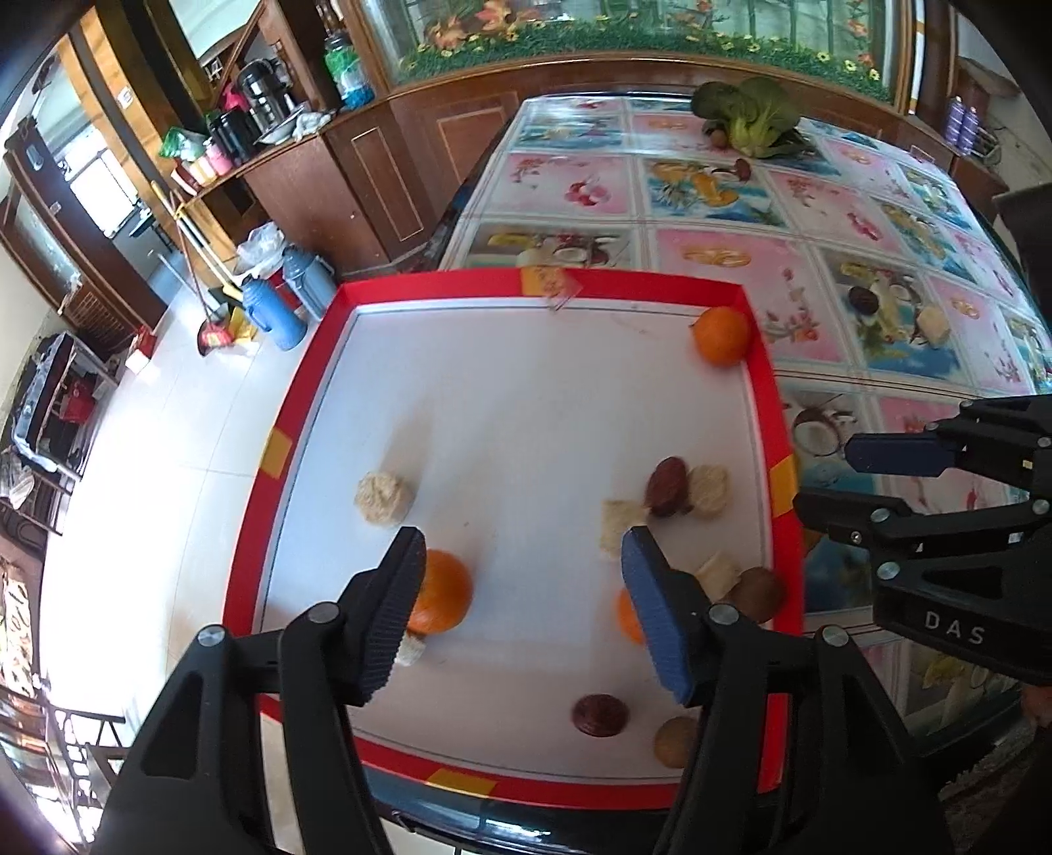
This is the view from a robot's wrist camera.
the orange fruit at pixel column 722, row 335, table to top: 28 mm
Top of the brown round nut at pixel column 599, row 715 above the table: 17 mm
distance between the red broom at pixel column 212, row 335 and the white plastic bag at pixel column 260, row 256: 592 mm
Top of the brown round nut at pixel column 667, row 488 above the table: 16 mm
